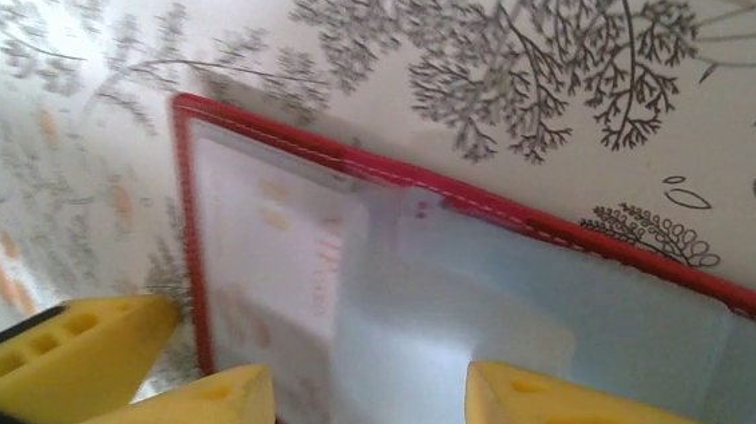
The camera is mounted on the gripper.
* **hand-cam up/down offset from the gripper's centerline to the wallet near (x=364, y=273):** 3mm up.
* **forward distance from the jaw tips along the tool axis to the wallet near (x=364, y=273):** 31mm.
